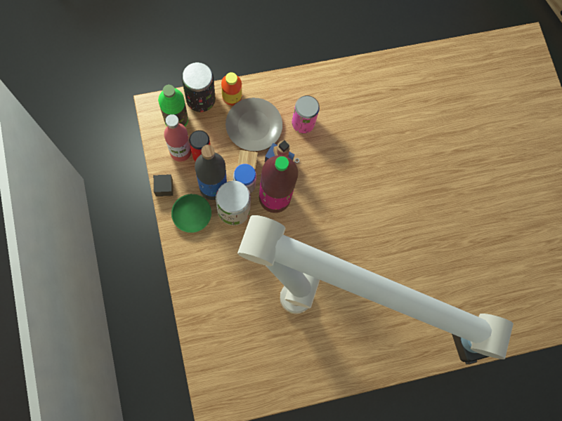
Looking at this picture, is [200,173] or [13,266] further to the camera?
[200,173]

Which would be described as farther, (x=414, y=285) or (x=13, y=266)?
(x=414, y=285)

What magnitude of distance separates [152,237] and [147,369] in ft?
1.565

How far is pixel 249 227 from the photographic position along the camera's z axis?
1.105m

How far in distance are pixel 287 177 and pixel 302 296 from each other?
0.913ft

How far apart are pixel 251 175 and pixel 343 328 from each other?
1.542ft

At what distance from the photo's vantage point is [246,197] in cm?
160.3

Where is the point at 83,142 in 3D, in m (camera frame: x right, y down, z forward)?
(-0.758, -0.260, 2.448)

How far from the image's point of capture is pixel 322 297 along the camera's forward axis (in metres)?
1.702

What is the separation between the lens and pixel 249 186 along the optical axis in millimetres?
1676

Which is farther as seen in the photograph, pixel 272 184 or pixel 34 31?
pixel 34 31

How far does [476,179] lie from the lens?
1.808 m

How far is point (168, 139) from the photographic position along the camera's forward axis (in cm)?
162.5

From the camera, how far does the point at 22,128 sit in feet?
5.560

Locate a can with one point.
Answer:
[305, 114]

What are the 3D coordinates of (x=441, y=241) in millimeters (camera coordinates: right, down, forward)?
(442, 84, 1759)

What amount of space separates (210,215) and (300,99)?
15.43 inches

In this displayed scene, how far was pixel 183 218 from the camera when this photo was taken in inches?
67.92
